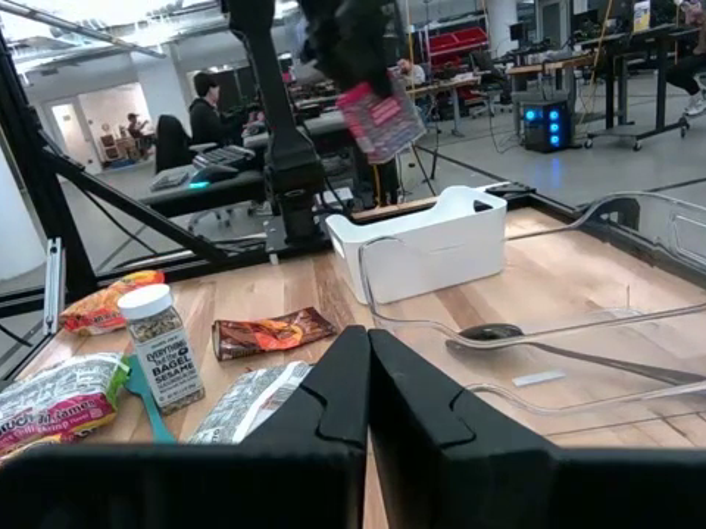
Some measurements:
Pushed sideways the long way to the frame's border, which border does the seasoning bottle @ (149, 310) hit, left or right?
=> right
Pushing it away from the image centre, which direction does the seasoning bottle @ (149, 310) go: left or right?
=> left
